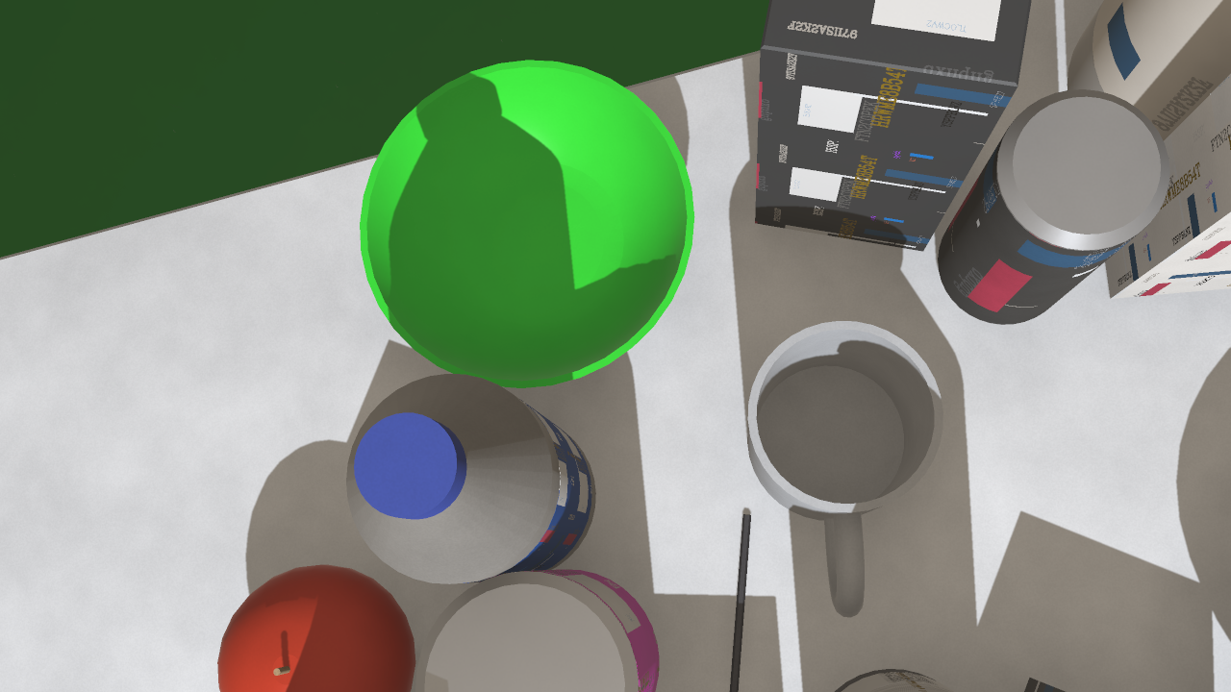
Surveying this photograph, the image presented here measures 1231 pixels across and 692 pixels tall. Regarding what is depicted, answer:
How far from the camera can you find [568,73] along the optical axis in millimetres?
516

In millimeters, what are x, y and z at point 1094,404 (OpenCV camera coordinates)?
(195, 24, 512)

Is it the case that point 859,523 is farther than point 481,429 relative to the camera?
Yes

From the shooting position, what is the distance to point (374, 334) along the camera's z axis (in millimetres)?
548

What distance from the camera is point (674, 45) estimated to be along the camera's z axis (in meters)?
1.417

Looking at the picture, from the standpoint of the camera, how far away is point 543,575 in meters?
0.417

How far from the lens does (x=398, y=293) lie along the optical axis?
0.518m

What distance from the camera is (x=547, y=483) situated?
1.328 ft

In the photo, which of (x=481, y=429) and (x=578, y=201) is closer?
(x=481, y=429)

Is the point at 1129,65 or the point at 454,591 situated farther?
the point at 454,591

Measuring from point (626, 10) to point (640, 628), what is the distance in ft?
3.554

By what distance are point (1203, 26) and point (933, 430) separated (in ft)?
0.514

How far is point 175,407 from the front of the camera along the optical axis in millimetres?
552

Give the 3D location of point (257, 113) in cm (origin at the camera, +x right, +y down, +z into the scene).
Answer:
(-41.4, -26.9, 145.5)

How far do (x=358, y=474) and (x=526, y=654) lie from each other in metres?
0.093

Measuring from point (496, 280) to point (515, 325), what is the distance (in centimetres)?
2.2

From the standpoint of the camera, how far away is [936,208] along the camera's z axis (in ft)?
1.533
